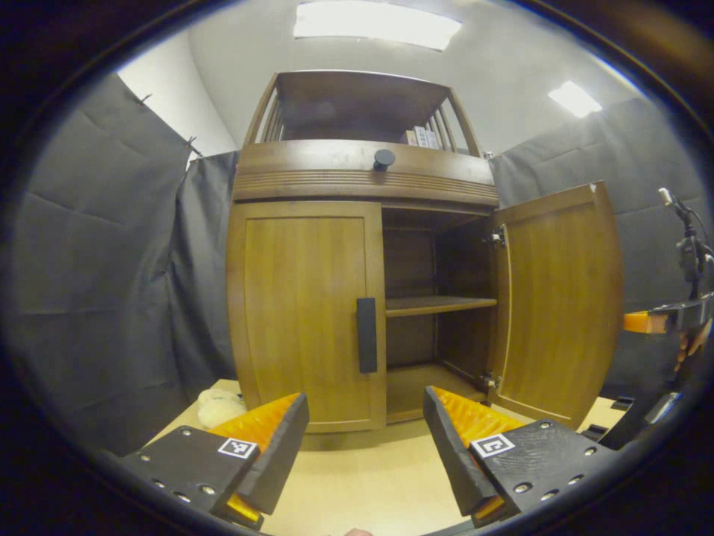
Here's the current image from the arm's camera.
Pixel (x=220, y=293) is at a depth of 1042 mm.
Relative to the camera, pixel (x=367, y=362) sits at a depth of 390 mm.
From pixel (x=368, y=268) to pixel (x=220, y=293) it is 937 mm.
